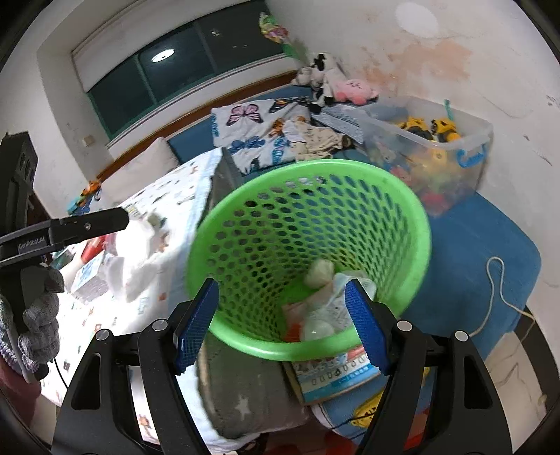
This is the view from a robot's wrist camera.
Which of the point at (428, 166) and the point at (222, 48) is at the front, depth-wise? point at (428, 166)
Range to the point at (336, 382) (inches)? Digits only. 11.1
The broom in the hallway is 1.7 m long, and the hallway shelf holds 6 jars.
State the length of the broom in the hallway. 1.7 m
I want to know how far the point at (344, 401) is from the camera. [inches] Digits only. 10.5
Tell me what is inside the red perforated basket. The basket is green; it holds a few whitish items.
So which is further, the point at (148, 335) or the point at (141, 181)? point at (141, 181)
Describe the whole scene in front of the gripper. A large green perforated basket lies tipped on its side in a cluttered room, with a few pale items inside it. Behind it are a clear plastic bin of colourful things, plush toys and patterned fabric against a marked white wall. A cluttered surface with a patterned cover is on the left, and black gripper parts show in the foreground.
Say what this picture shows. It shows a green perforated basket on its side in a cluttered room with toys and fabrics, seen past black gripper fingers.
